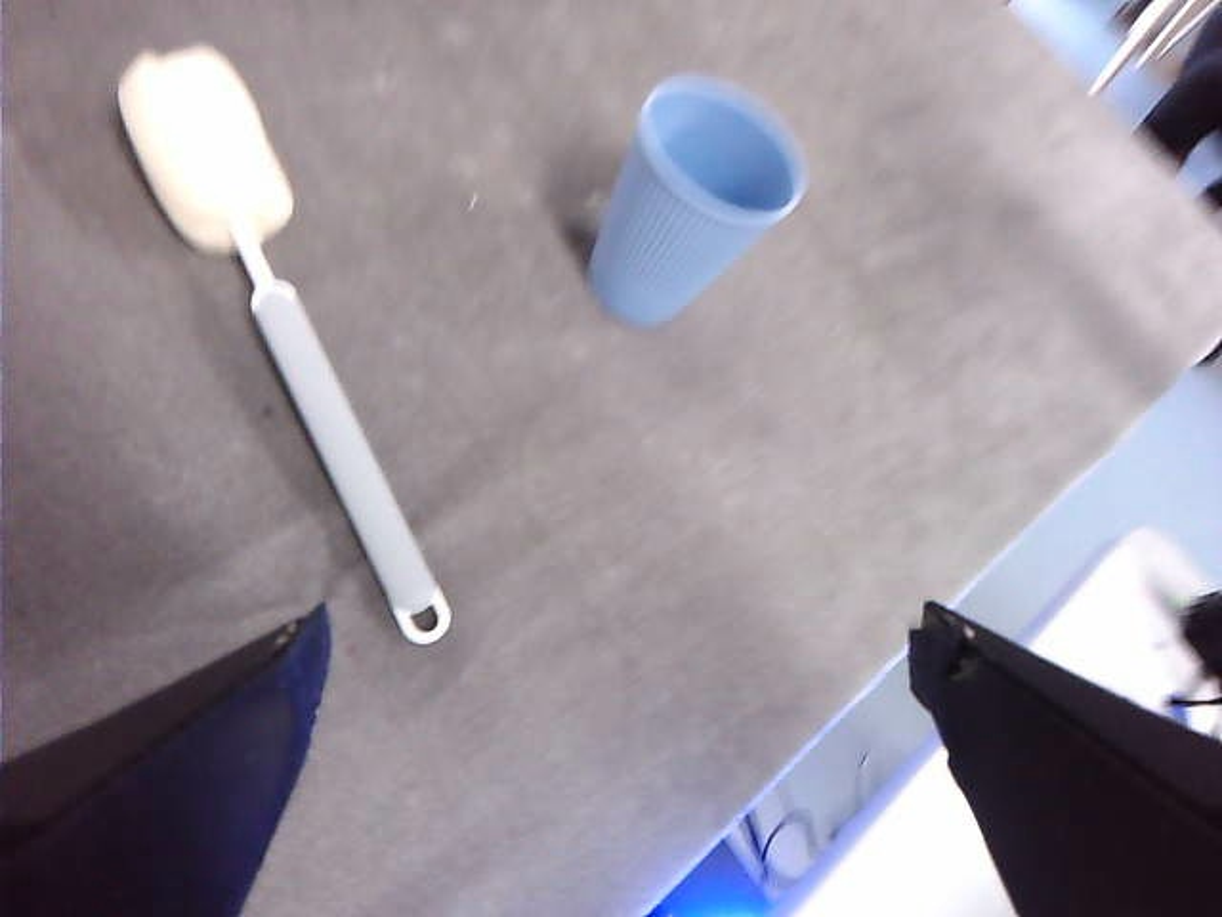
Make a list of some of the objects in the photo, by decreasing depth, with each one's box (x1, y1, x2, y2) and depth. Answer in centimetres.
blue plastic cup: [588, 75, 806, 327]; 42.1 cm
white sponge brush: [118, 46, 294, 254]; 36.2 cm

